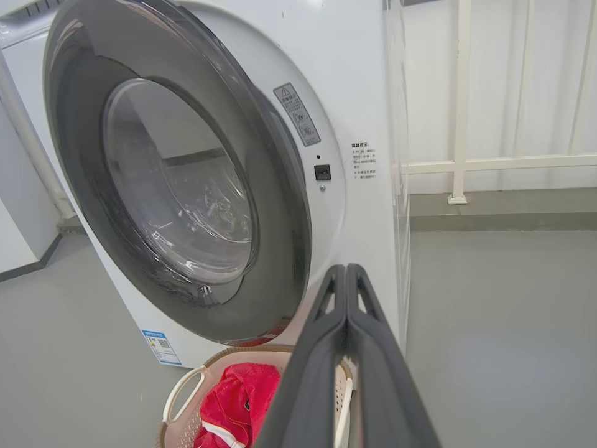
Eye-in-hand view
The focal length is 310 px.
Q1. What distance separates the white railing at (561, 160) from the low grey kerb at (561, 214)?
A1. 19.1cm.

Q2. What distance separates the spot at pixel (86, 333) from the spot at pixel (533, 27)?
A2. 173.5cm.

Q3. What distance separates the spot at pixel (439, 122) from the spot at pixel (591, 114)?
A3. 51.9cm.

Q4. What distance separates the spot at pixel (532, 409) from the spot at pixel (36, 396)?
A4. 110.9cm.

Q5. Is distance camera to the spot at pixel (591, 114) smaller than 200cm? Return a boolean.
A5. True

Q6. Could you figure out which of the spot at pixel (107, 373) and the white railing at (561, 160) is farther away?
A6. The white railing at (561, 160).

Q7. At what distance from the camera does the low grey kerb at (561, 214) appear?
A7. 93.8cm.

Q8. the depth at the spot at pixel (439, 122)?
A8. 107.3cm.

